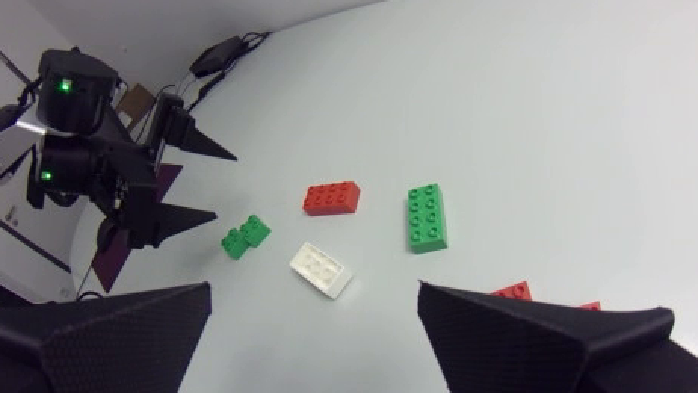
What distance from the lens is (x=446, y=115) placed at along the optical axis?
40.4 centimetres

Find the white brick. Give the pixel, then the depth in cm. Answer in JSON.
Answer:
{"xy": [321, 269], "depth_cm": 34.5}

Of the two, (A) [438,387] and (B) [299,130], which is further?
(B) [299,130]

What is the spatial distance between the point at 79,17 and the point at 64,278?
1.969m

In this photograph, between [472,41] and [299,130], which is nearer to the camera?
[472,41]

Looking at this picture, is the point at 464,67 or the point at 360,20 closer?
the point at 464,67

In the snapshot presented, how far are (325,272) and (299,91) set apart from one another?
1.350 ft

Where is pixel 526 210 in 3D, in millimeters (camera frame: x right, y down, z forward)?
(162, 12, 285)

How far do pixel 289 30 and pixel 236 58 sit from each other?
21.9cm

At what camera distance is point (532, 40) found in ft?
1.320

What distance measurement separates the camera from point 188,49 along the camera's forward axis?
128.8 centimetres

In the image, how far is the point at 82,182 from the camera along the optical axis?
229mm

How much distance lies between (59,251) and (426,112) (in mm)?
2794

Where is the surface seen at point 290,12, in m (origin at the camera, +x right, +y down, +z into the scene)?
(-0.159, -0.535, 0.890)

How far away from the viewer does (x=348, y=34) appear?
0.690m

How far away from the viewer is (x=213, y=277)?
0.447m

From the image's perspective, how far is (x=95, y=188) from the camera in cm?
23.4

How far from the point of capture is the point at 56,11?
1.382 metres
